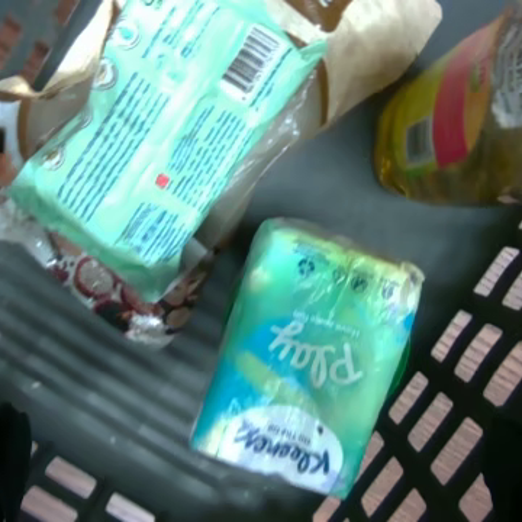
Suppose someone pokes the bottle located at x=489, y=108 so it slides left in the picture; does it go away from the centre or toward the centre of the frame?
Toward the centre
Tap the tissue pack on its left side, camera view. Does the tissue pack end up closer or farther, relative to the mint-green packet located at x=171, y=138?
Farther
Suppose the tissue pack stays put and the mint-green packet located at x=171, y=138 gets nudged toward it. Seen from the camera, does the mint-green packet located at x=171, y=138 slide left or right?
Right
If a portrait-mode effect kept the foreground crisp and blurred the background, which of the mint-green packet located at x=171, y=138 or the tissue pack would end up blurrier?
The mint-green packet
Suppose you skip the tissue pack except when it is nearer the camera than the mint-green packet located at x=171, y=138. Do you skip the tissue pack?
No
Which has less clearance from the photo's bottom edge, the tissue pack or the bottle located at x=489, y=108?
The tissue pack
